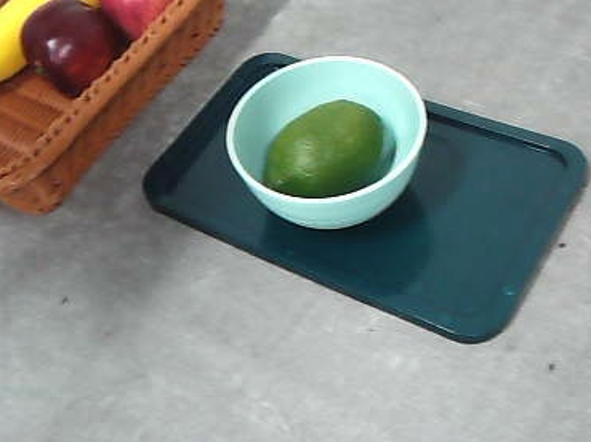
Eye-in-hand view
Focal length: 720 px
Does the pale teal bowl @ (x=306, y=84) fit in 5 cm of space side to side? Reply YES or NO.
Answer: NO
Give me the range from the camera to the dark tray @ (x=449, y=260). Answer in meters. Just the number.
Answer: 0.439
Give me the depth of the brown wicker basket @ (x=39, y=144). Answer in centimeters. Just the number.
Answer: 44.6
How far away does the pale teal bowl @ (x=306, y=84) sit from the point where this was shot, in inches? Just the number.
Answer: 18.0
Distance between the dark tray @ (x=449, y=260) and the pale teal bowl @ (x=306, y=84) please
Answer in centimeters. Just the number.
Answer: 14.4
